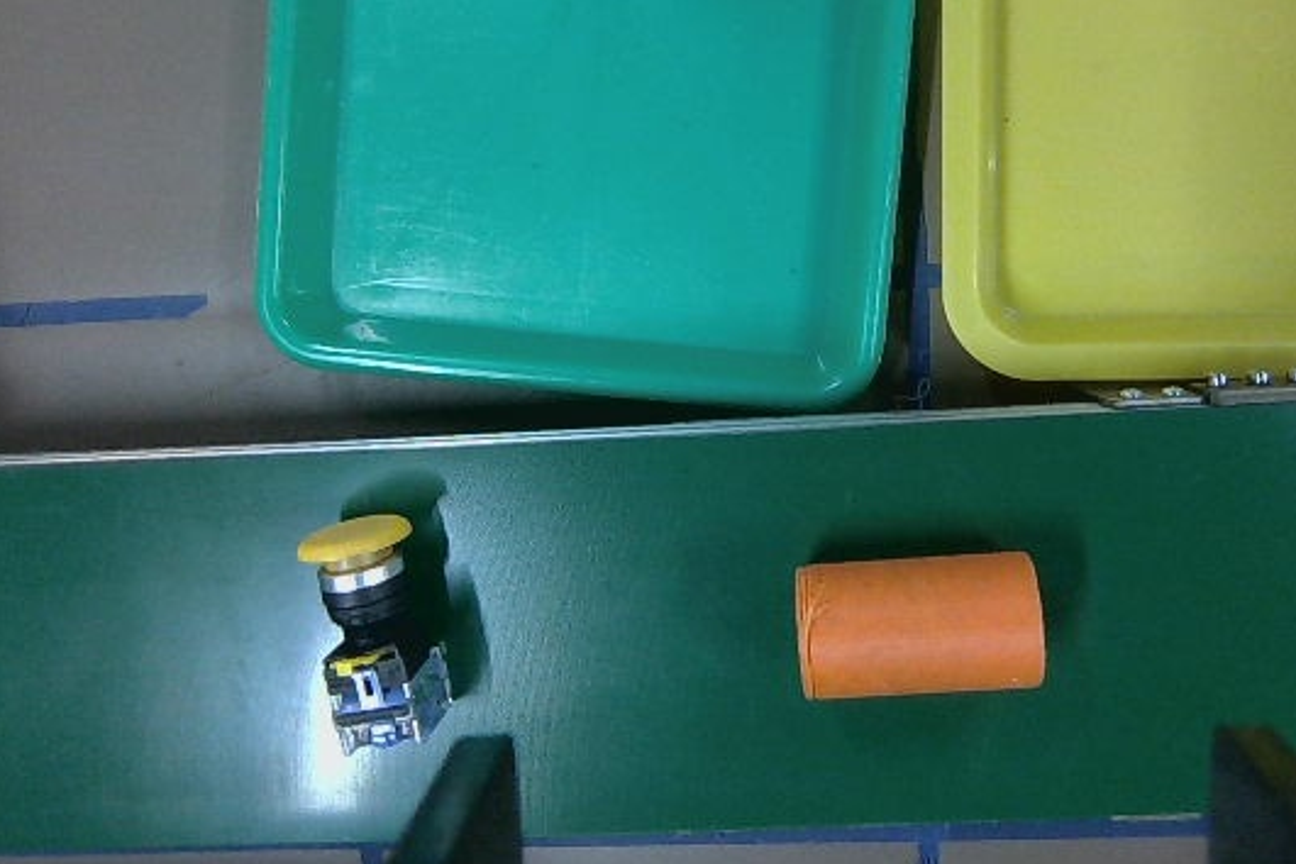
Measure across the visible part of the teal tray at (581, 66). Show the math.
True span ≈ 25.1 cm
Edge pixels: (268, 47), (904, 86)
Span in the image = √((904 − 268)² + (86 − 47)²) = 637 px
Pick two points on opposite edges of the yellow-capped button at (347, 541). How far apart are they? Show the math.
True span ≈ 4.0 cm
Edge pixels: (297, 553), (412, 527)
Span in the image = √((412 − 297)² + (553 − 527)²) = 118 px
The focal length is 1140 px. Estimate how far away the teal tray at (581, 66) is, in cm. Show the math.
Depth = focal length × true span / span in the image = 1140 × 25.1 / 637 = 44.9 cm
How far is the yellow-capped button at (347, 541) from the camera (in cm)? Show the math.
Depth = focal length × true span / span in the image = 1140 × 4.0 / 118 = 38.6 cm
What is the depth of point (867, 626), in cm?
38.0
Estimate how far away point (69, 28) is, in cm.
47.6
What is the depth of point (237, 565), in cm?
41.7
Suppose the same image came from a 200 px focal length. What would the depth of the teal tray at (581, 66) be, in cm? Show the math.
Depth = focal length × true span / span in the image = 200 × 25.1 / 637 = 7.9 cm
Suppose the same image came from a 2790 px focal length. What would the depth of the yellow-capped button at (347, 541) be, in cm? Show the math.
Depth = focal length × true span / span in the image = 2790 × 4.0 / 118 = 94.6 cm
